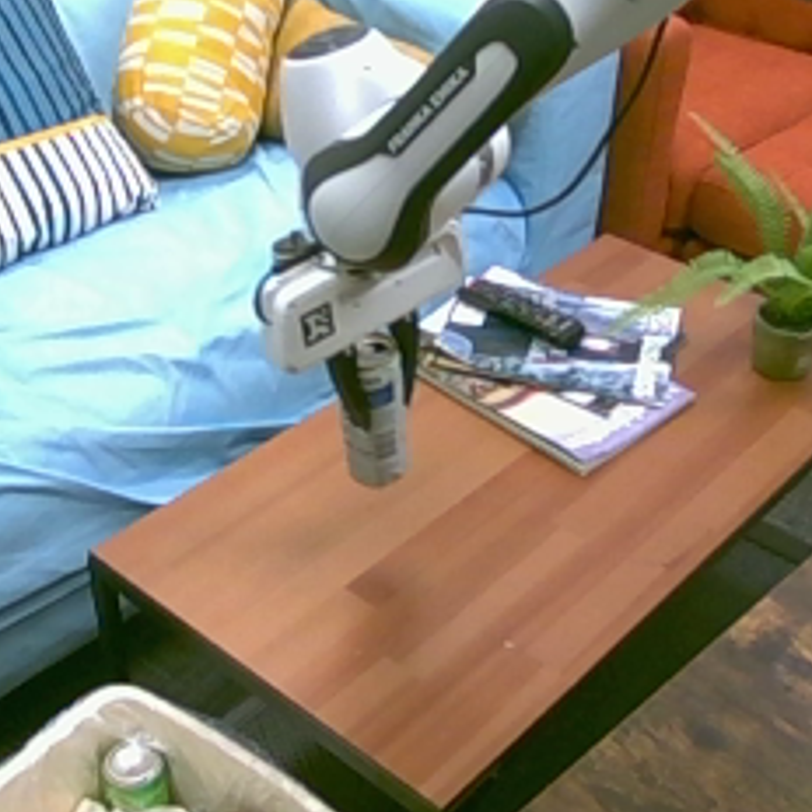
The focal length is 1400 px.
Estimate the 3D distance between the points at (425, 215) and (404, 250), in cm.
3.3
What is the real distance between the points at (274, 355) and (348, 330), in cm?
6.6
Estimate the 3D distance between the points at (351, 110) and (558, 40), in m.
0.233
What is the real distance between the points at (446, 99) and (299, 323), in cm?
28.5
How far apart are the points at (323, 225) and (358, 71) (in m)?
0.132
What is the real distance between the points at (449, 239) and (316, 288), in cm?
14.0
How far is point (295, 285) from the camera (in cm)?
112.4
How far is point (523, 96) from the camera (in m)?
0.878
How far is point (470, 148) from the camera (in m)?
0.911
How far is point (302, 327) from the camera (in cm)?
113.3
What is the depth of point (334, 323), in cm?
115.4
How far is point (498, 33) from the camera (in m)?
0.863
